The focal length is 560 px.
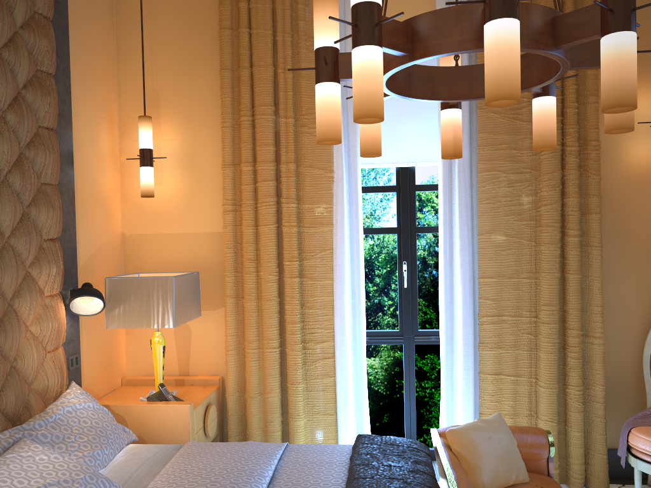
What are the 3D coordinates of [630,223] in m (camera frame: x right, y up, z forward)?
(1.99, 0.21, 3.67)

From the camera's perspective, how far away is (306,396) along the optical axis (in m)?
3.75

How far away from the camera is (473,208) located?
3697 mm

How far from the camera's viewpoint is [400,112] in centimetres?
400

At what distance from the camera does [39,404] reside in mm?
2815

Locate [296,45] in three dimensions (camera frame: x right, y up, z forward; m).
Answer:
(-0.19, 1.37, 3.67)

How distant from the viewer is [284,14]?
11.9 ft

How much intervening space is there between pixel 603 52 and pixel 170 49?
313 cm

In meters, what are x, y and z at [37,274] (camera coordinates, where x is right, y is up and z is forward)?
(-1.45, -0.10, 2.84)

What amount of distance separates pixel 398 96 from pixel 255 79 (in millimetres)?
1797

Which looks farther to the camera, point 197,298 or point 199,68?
point 199,68

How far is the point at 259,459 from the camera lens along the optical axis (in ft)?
8.70

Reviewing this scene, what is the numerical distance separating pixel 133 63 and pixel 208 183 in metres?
0.99

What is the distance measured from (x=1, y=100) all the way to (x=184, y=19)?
5.48 feet

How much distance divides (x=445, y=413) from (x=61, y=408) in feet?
7.58

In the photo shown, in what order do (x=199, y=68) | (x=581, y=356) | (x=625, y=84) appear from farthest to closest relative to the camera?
1. (x=199, y=68)
2. (x=581, y=356)
3. (x=625, y=84)

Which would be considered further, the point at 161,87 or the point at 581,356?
the point at 161,87

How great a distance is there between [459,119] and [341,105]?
148 centimetres

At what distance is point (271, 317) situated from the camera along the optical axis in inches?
144

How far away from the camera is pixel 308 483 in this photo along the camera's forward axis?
245cm

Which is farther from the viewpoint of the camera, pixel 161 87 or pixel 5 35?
pixel 161 87

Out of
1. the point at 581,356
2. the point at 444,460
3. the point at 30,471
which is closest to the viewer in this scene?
the point at 30,471

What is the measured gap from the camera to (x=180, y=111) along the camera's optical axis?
3.91 metres
